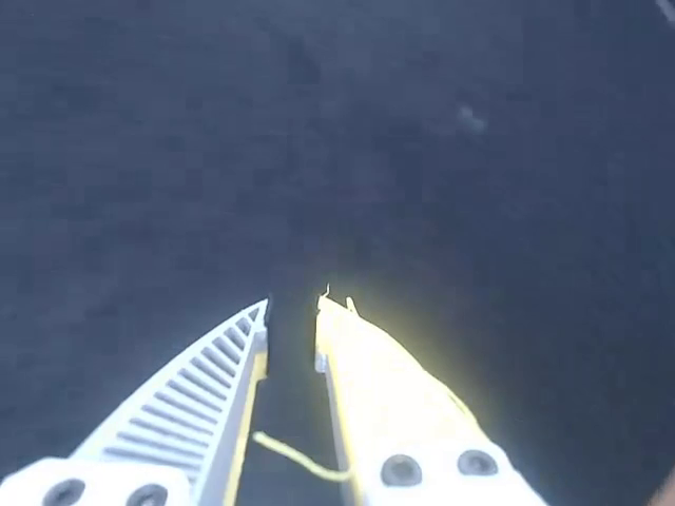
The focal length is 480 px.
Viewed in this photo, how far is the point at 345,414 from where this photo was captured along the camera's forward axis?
92 millimetres

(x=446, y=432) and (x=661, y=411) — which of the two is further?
(x=661, y=411)

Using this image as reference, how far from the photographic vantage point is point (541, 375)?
22.2 cm

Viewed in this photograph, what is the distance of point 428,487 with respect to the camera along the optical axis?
7.2 cm

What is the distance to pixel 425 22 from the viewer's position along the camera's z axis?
0.829ft

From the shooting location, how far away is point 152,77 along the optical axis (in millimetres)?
221

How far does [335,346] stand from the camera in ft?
0.371

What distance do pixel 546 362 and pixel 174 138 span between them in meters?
0.196

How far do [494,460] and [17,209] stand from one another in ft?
0.669

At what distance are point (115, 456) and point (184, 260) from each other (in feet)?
0.400

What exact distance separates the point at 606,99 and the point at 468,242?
120mm

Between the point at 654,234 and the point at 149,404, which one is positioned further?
the point at 654,234

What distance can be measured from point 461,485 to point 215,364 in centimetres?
5.8

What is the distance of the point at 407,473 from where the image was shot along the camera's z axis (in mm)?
77

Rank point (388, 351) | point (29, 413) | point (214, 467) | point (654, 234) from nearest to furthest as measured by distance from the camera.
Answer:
point (214, 467), point (388, 351), point (29, 413), point (654, 234)

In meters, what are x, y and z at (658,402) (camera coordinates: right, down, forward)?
(0.159, 0.074, 0.228)

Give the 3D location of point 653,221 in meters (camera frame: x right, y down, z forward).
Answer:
(0.168, -0.013, 0.246)

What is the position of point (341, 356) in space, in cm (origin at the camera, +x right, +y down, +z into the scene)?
(0.4, 2.5, 10.8)

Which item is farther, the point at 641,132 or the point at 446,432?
the point at 641,132

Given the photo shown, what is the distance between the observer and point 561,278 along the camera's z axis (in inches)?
9.15

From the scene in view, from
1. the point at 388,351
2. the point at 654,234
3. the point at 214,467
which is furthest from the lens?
the point at 654,234

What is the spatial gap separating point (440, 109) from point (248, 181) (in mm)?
107

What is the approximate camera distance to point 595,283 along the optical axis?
0.235 metres
